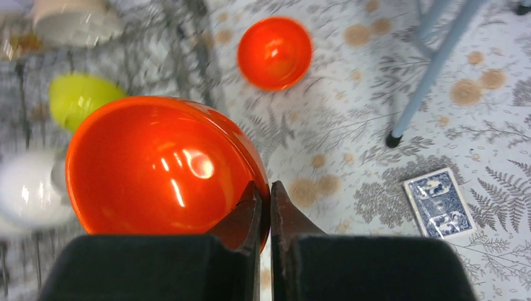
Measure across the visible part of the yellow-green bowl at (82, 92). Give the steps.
Physical size ≈ 9.0 cm
Edge pixels: (50, 114), (103, 79)
Size in the image = sqrt((103 - 50)^2 + (114 - 79)^2) = 64 px
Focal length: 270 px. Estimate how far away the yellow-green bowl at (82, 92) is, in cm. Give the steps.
Distance = focal length * physical size / size in the image = 270 * 9.0 / 64 = 38.0 cm
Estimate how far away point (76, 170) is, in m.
0.14
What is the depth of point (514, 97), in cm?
37.9
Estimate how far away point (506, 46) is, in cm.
38.8
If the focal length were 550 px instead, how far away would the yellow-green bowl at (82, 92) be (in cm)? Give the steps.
Distance = focal length * physical size / size in the image = 550 * 9.0 / 64 = 77.3 cm
